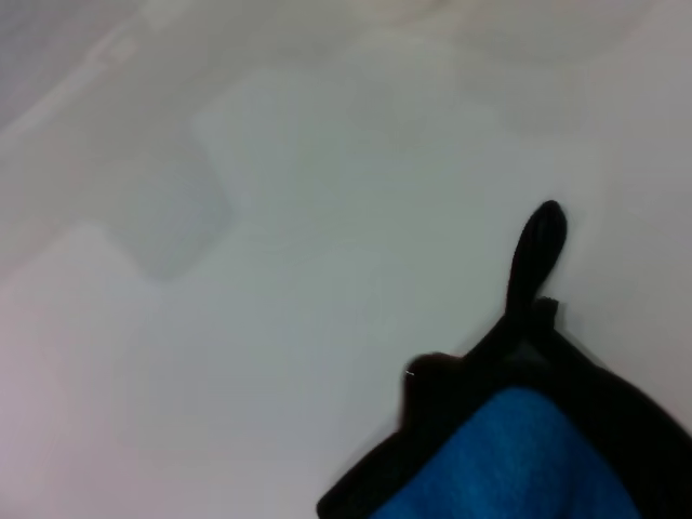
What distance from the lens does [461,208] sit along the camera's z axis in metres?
0.236

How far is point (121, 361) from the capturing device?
0.889ft

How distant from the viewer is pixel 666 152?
0.216 metres

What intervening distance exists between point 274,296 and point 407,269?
0.054 m

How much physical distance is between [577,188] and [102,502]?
211 mm

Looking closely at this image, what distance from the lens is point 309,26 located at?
28.8 centimetres

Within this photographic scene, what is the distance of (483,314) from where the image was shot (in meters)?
0.222

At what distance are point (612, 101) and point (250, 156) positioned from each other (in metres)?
0.143

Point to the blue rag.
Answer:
[529, 466]

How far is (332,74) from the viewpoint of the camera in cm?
27.5

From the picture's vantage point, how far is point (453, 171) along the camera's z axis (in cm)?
24.2

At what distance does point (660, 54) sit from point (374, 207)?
11.2cm

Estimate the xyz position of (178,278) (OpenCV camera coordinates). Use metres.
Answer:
(-0.073, 0.007, 0.274)

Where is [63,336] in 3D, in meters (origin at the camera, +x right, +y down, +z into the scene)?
(-0.126, 0.033, 0.287)

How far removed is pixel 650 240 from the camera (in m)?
0.210
